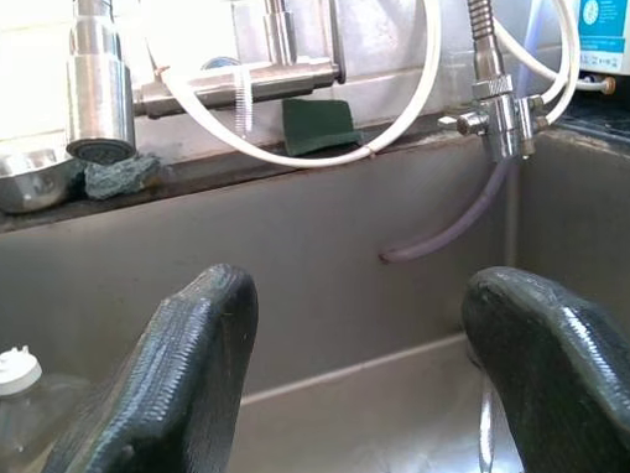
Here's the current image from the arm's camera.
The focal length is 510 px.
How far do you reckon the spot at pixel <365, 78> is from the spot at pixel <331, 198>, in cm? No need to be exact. 12 centimetres.
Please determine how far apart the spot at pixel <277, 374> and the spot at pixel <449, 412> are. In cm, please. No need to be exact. 16 centimetres.
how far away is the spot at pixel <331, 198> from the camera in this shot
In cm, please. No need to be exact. 42 centimetres.
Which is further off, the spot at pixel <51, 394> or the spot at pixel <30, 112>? The spot at pixel <30, 112>.
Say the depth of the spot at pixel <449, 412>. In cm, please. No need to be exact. 44 centimetres.
